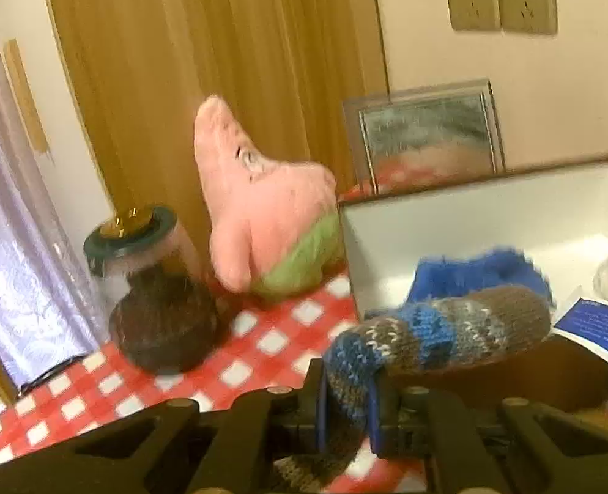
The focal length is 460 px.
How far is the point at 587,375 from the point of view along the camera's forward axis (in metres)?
0.28

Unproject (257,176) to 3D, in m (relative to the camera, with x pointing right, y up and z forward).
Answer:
(-0.053, 0.079, 0.507)

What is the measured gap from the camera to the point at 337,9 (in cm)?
63.2

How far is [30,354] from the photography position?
123.9 centimetres

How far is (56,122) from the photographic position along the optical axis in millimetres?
574

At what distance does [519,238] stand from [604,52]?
0.903 ft

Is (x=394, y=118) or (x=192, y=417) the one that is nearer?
(x=192, y=417)

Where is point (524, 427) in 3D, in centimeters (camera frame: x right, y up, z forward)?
(4.2, -3.5, 7.6)

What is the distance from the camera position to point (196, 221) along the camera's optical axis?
57.9cm

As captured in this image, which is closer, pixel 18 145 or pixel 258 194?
pixel 258 194

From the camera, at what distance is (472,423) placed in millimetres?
83

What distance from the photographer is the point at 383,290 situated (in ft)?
1.70

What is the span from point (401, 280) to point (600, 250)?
0.26 meters

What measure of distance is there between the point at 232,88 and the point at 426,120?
26.6 centimetres

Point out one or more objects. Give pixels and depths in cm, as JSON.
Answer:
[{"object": "blue cloth", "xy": [456, 272], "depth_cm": 41.3}, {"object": "checkered desk", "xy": [261, 348], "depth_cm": 48.1}, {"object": "striped knitted sock", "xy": [438, 342], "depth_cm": 13.9}]

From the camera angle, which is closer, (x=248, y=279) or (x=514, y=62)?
(x=248, y=279)

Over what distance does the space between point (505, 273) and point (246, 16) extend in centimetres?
44.8

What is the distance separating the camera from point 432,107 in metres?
0.59
